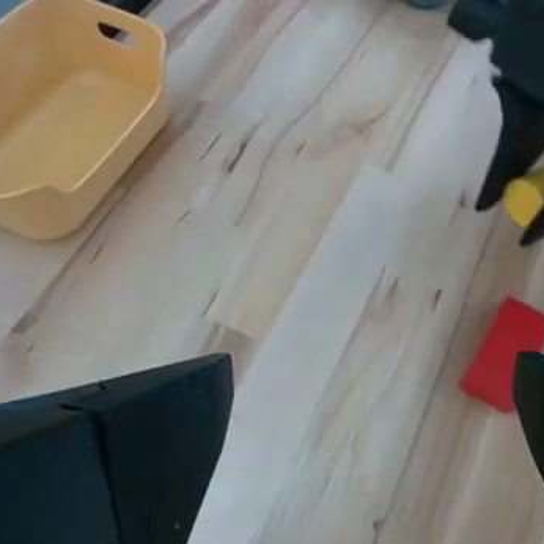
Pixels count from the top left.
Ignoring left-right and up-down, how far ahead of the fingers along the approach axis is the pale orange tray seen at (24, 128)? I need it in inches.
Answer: Around 10.4 in
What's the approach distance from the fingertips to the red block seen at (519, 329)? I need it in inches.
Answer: Around 6.5 in
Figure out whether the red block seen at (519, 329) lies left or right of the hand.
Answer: Right
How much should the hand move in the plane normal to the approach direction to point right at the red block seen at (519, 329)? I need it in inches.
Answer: Right 3.8 in, then down 2.5 in
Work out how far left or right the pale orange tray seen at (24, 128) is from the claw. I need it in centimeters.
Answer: Left 21.8 cm
